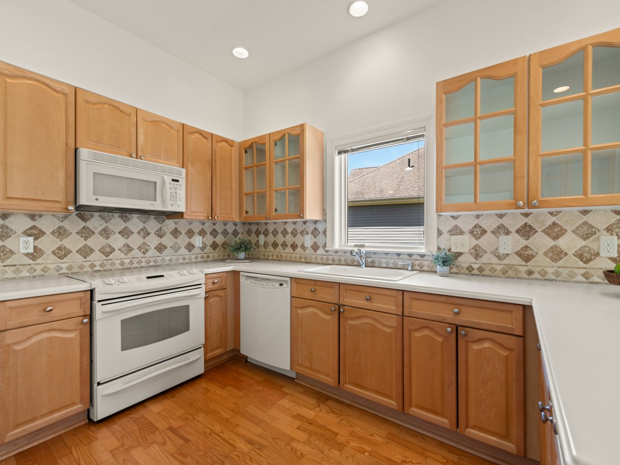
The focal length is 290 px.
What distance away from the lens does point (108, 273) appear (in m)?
2.36

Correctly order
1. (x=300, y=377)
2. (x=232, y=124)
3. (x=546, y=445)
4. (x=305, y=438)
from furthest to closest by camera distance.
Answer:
(x=232, y=124) > (x=300, y=377) > (x=305, y=438) > (x=546, y=445)

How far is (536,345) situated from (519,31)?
2003mm

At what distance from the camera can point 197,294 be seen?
2.49m

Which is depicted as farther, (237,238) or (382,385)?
(237,238)

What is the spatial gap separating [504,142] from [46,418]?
322 cm

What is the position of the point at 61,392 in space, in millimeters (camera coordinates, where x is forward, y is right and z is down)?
(1824, -1523, 982)

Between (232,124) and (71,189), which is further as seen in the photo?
(232,124)

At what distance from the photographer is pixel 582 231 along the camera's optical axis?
5.70ft

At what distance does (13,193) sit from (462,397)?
2.94 meters

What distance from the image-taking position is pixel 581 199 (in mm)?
1524

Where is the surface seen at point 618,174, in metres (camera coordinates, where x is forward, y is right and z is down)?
(1.46, 1.58, -0.29)

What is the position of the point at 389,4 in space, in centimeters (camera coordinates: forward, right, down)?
(225, 62, -177)

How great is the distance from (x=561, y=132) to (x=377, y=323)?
1.54 m

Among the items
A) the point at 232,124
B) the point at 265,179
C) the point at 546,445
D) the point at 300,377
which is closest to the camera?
the point at 546,445

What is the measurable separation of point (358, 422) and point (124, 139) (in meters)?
2.72

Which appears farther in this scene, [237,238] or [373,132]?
[237,238]

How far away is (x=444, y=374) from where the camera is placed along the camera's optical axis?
1682mm

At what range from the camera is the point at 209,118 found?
3.35 meters

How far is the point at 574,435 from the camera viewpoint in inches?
17.2

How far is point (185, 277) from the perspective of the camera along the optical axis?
94.4 inches

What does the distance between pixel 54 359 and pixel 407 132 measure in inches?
115

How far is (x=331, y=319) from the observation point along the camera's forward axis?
7.11ft
